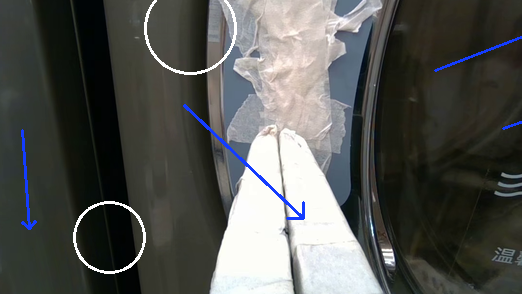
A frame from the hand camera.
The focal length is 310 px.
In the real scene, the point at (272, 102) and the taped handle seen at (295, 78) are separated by 0.015 m, point to point.
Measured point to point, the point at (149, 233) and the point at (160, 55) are 0.107 m apart.
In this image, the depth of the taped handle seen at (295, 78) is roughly 0.156 m.
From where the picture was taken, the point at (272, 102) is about 0.158 m away.
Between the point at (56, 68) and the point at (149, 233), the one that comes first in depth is the point at (56, 68).
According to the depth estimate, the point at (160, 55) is 0.161 m from the camera.
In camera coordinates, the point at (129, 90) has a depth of 0.167 m.
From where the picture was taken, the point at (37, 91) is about 0.157 m away.
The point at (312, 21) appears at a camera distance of 0.152 m.
